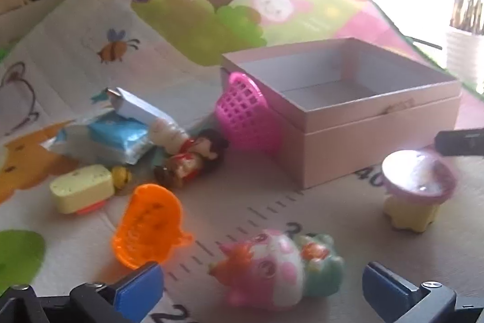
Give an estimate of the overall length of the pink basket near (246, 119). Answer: Roughly 6.6 cm.
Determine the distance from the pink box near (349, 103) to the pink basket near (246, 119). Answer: Roughly 8.4 cm.
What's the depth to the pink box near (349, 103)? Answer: Roughly 25.3 cm.
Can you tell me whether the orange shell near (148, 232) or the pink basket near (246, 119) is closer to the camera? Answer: The orange shell.
